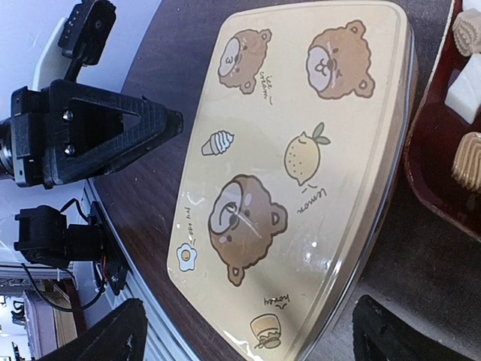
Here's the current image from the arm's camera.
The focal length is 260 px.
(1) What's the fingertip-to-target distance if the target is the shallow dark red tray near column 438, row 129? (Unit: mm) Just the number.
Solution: 136
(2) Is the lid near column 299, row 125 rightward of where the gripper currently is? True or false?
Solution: True
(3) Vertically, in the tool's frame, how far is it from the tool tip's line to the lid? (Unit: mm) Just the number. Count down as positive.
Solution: -65
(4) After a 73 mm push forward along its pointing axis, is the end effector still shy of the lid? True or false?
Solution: False
